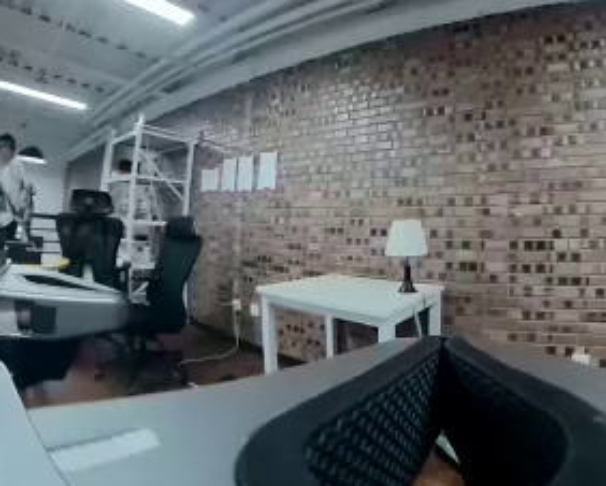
Which has the larger distance to the camera, the spot at pixel (x=512, y=274) or the spot at pixel (x=248, y=151)?

spot at pixel (x=248, y=151)

Am I right that the spot at pixel (x=203, y=84) is closer to the camera than the spot at pixel (x=503, y=170), or not?

no

Identify whichever of the spot at pixel (x=286, y=52) and the spot at pixel (x=344, y=37) lies farther from the camera.

spot at pixel (x=286, y=52)

How much distance separates the camera from the spot at pixel (x=258, y=24)? In feet, please. Leave out the unit.

7.5

